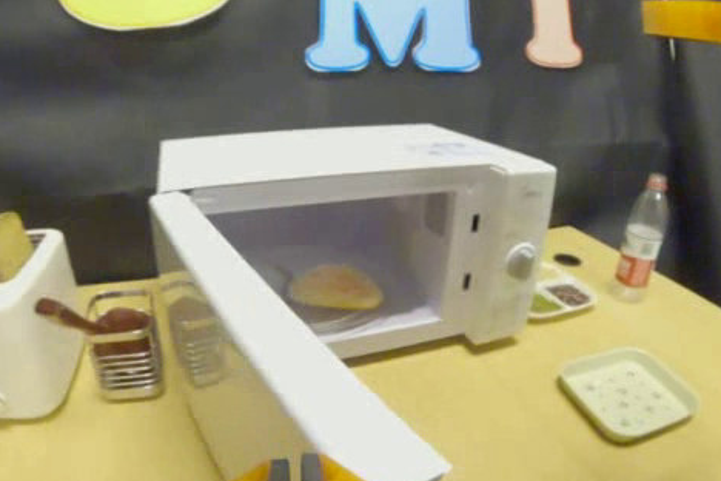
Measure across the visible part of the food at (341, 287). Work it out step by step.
Real size ≈ 12.3 cm
Endpoints: (290, 284), (381, 290)
Size in pixels = √((381 − 290)² + (290 − 284)²) = 91 px
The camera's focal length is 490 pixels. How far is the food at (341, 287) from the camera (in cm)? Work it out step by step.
Distance from the camera = focal length × real size ÷ size in pixels = 490 × 12.3 ÷ 91 = 66.2 cm
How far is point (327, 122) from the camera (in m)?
0.834
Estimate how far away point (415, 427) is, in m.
0.478
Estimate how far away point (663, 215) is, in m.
0.618
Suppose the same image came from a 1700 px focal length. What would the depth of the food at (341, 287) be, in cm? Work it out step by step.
Distance from the camera = focal length × real size ÷ size in pixels = 1700 × 12.3 ÷ 91 = 229.8 cm
